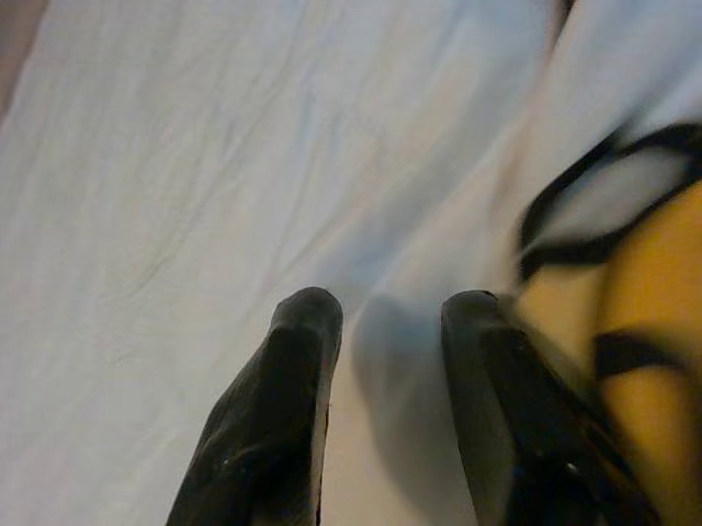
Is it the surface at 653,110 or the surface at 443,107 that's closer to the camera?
the surface at 653,110
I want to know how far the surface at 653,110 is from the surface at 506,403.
7.0 cm
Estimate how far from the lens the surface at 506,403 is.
6.7 cm
